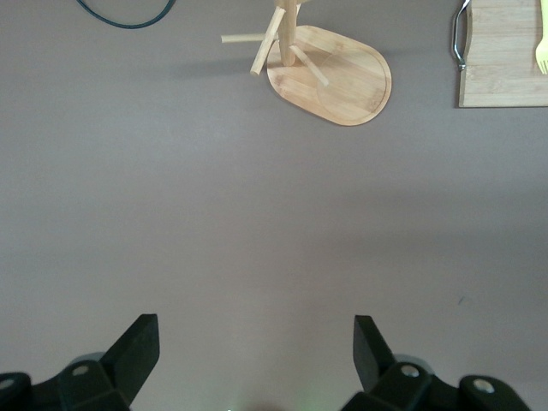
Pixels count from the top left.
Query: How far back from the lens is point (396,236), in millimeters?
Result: Its depth is about 619 millimeters.
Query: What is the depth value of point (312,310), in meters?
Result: 0.649 meters.
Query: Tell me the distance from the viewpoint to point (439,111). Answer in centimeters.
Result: Maybe 57.9 centimeters.
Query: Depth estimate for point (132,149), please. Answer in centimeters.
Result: Maybe 61.1 centimeters.
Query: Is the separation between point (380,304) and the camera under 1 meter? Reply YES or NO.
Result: YES.
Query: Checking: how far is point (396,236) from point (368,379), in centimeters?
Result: The distance is about 52.7 centimeters.
